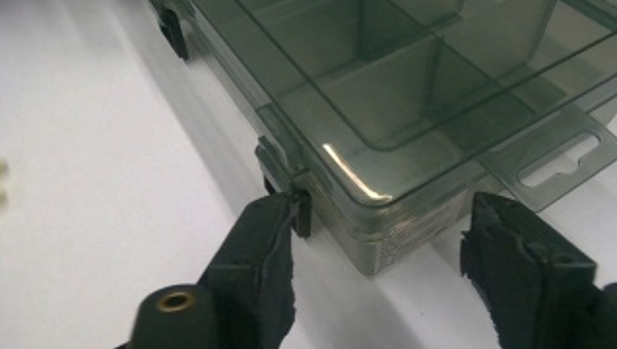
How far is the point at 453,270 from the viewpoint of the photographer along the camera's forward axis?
137mm

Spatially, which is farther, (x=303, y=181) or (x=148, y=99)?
(x=148, y=99)

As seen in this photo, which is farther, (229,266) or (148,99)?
(148,99)

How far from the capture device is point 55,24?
24.7cm

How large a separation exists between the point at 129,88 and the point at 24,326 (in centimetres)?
11.3

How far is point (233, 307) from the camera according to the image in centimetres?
7.2

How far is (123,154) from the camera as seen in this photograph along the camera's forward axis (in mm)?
184

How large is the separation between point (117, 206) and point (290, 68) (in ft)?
0.29

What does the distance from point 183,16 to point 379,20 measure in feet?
0.27

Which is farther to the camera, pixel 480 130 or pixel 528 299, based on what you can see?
pixel 480 130

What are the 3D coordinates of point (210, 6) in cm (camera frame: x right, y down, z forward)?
(-3.5, -6.0, 15.9)

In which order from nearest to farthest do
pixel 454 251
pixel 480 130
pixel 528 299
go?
1. pixel 528 299
2. pixel 480 130
3. pixel 454 251

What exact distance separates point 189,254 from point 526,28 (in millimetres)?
161

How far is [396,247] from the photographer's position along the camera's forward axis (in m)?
0.13

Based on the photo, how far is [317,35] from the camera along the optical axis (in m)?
0.18

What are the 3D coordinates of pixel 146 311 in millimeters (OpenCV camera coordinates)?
(-25, 21, 67)

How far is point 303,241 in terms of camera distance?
15.0cm

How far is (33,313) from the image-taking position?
5.71 inches

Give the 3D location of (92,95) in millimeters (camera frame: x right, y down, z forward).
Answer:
(-101, -36, 209)

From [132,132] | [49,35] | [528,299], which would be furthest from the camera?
[49,35]

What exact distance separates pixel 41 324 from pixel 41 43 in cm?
16.0

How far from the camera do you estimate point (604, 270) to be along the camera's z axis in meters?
0.13

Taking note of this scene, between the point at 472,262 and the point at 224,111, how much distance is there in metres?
0.14
